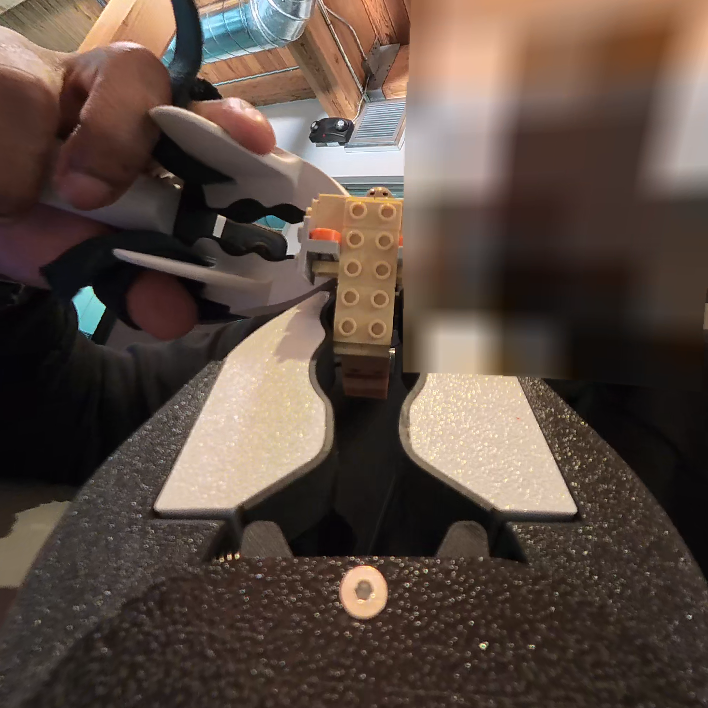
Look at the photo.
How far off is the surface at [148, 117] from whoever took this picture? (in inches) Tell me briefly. It's about 4.8 in away.
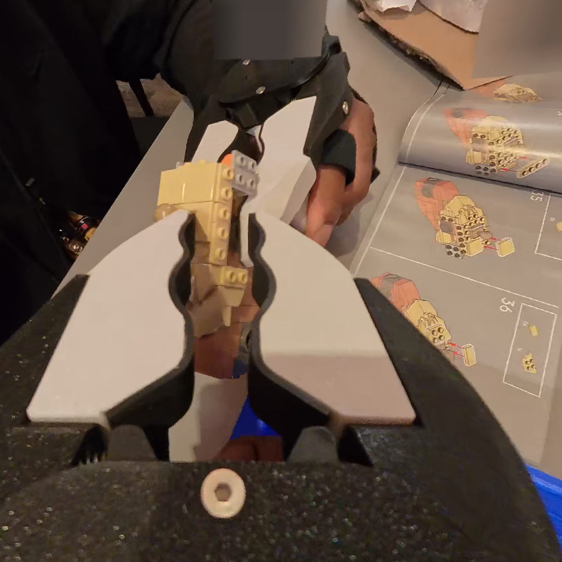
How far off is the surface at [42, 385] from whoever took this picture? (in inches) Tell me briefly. It's about 2.5 in away.
